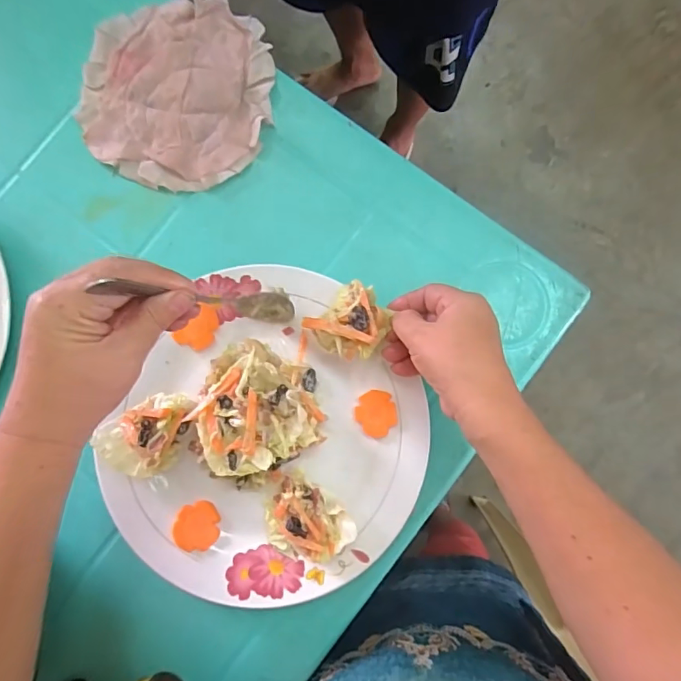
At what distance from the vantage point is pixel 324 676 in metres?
0.378

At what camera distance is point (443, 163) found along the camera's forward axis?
1.107 metres

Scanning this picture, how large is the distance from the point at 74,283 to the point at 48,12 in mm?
378

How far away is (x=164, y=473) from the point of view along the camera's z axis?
1.248 feet

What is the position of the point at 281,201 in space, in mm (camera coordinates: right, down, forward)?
(-52, -123, 430)

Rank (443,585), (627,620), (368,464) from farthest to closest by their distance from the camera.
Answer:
(443,585)
(368,464)
(627,620)

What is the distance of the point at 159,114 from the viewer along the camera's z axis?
427 mm

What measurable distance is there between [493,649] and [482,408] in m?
0.224

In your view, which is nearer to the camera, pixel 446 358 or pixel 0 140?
pixel 446 358

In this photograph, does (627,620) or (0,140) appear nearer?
(627,620)

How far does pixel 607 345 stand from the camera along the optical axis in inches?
43.32

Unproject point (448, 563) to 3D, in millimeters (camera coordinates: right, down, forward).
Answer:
(130, 269, 587)

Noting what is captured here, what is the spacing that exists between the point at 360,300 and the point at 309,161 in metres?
0.151

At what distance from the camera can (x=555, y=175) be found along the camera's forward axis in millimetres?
1106

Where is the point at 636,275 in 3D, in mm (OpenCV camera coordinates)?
(675, -148, 1105)

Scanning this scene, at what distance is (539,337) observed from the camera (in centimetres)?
39.9

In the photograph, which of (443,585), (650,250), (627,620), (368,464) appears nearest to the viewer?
(627,620)

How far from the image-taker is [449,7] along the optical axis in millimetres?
588

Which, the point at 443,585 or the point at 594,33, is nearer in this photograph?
the point at 443,585

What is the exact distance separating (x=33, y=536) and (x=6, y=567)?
16 mm

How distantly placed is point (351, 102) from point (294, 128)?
813mm

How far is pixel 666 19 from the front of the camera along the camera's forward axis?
3.751 feet

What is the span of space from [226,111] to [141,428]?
27.7 centimetres
